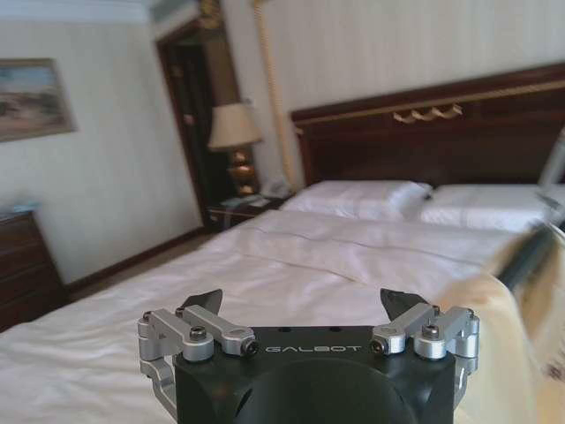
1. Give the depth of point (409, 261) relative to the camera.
117.3 cm
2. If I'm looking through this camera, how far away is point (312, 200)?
217.0 cm
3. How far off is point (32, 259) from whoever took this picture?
253.4 cm
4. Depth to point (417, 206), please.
187.5 cm
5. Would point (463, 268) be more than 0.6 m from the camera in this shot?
Yes
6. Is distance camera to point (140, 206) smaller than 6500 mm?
Yes
